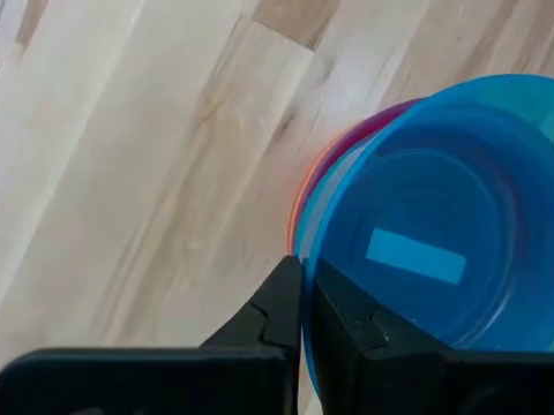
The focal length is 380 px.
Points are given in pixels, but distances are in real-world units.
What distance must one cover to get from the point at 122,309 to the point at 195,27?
0.155 metres

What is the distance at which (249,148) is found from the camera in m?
0.200

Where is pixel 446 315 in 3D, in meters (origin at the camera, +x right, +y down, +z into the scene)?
(0.064, 0.041, 0.141)

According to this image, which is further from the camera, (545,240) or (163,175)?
(163,175)

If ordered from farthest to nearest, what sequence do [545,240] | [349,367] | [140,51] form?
[140,51] → [545,240] → [349,367]

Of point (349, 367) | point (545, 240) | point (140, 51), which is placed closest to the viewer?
point (349, 367)

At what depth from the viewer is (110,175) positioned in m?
0.196

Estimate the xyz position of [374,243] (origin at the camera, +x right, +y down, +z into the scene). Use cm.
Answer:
(3.6, 1.3, 13.6)

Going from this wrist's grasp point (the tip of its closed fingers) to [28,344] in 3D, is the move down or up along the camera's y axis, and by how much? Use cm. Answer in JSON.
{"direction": "down", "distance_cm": 5.4}

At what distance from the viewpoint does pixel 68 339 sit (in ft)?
0.659

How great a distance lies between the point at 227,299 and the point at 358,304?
141mm

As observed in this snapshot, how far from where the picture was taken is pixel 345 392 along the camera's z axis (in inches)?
2.56

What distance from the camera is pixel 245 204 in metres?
0.202

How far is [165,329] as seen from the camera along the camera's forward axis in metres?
0.204

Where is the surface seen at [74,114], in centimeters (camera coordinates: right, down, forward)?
(-10.6, -4.8, 19.3)

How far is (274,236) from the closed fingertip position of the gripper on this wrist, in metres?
0.095

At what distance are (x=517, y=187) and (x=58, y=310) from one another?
0.225 metres

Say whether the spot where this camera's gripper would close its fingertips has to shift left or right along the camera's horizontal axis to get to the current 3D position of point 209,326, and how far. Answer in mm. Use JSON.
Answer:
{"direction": "left", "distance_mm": 47}

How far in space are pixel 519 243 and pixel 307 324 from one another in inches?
3.90

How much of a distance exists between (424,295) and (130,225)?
0.148 m

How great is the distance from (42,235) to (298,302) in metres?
0.177

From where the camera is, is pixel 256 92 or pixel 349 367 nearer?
pixel 349 367

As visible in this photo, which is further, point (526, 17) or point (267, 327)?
point (526, 17)

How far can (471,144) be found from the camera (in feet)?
0.430

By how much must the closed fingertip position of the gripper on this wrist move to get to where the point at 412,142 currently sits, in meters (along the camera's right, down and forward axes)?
(0.038, -0.043, 0.021)

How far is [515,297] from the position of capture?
14.1 cm

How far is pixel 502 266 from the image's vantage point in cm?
14.2
